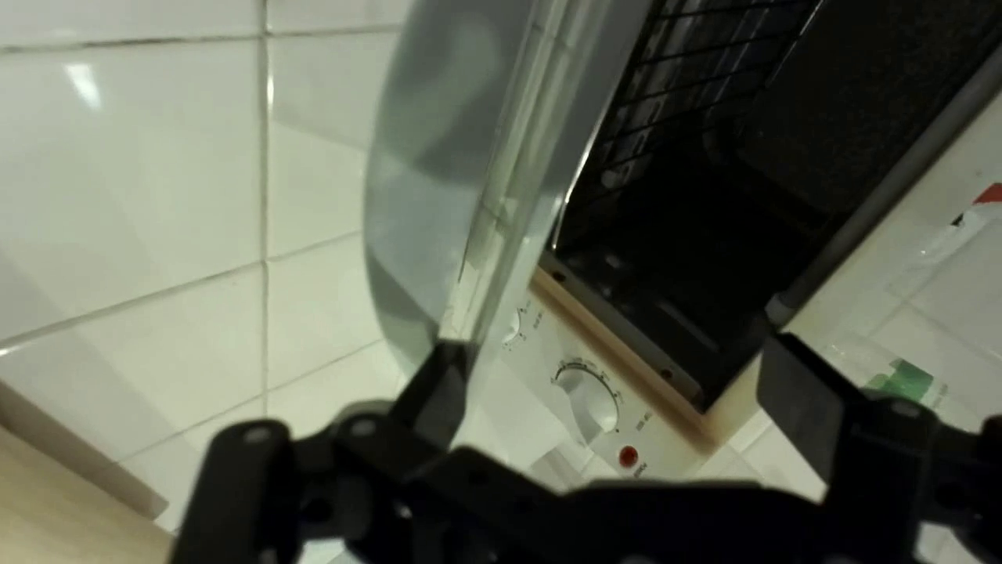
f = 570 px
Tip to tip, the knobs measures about 40 mm.
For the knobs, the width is 22 mm.
